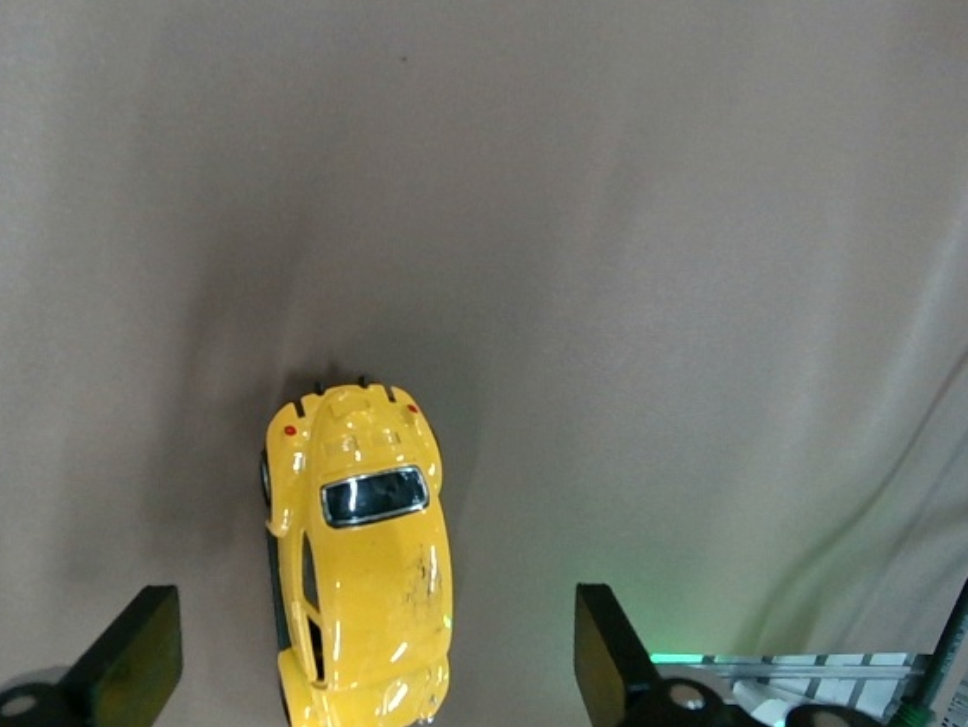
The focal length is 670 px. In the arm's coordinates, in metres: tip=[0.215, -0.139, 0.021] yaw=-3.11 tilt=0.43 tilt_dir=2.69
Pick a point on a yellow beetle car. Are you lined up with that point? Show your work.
Yellow beetle car: at (363, 587)
Spot straight below the gripper: (379, 597)
Error right in the image ≈ -0.005 m
Error up in the image ≈ 0.006 m
Image right, in the arm's axes = (cos(yaw), sin(yaw)) = (cos(-3.11), sin(-3.11)) = (-1.000, -0.032)
Image up, in the arm's axes = (-sin(yaw), cos(yaw)) = (0.032, -1.000)
Move = error right × image right + error up × image up = -0.005 × (-1.000, -0.032) + 0.006 × (0.032, -1.000) = (0.005, -0.006) m
Goal = tip + move = (0.215, -0.139) + (0.005, -0.006) = (0.220, -0.145) m
Length of the move = √(0.005² + (-0.006)²) = 0.008 m
Lined up (within 0.02 m)? 0.008 < 0.02, so yes
